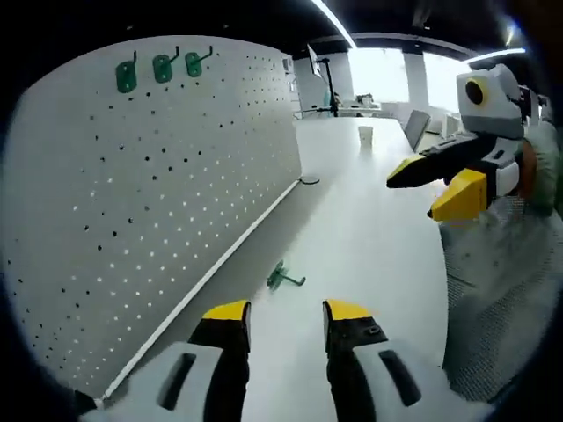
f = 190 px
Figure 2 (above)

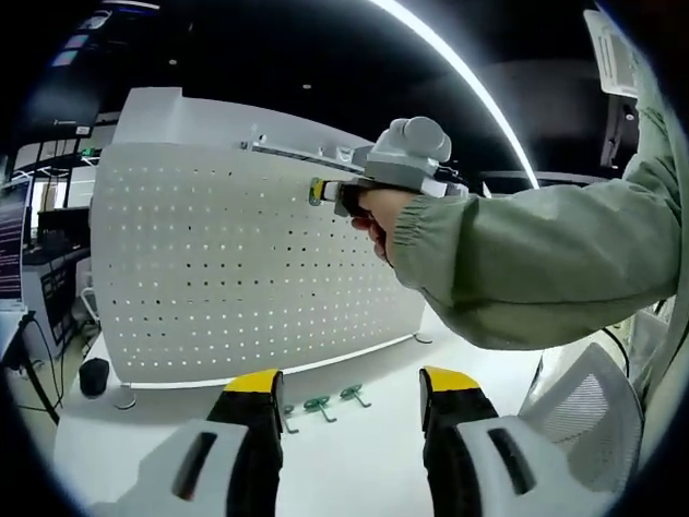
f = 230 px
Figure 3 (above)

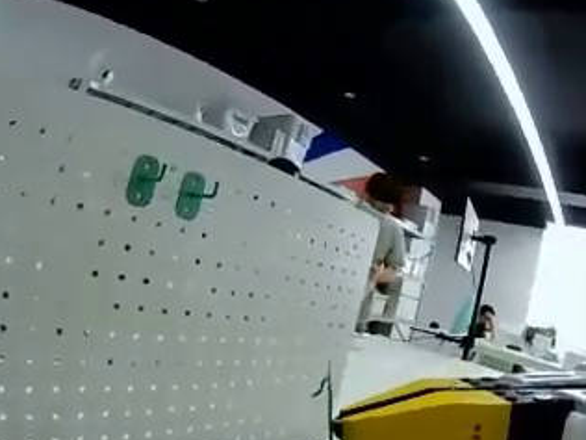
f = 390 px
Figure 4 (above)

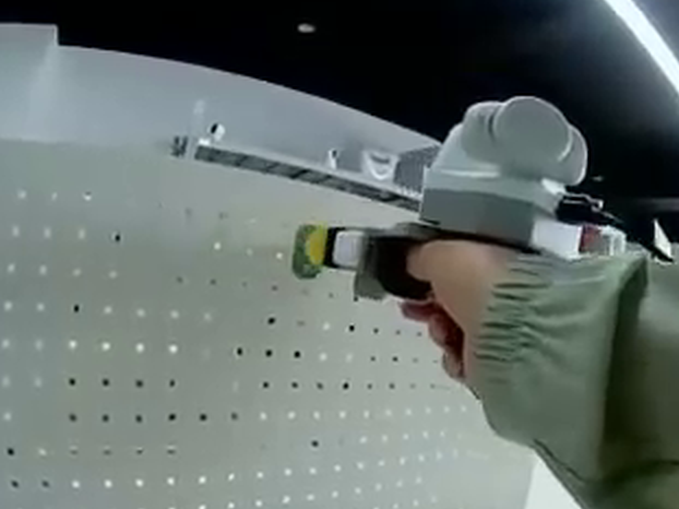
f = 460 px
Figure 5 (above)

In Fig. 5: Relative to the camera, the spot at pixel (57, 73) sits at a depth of 237.0 centimetres.
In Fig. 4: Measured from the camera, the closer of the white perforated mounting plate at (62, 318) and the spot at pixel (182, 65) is the white perforated mounting plate at (62, 318).
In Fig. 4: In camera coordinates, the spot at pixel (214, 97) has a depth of 322.8 centimetres.
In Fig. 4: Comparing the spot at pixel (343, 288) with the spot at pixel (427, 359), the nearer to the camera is the spot at pixel (343, 288).
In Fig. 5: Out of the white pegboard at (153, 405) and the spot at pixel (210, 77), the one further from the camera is the spot at pixel (210, 77).
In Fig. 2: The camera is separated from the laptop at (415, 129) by 69.5 centimetres.
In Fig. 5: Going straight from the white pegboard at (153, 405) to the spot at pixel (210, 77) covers 297.9 centimetres.
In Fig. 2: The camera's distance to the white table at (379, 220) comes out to 32.0 centimetres.
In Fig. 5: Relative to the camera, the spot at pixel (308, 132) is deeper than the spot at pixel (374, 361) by 280.6 centimetres.
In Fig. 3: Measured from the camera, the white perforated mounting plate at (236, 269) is 30.7 centimetres away.
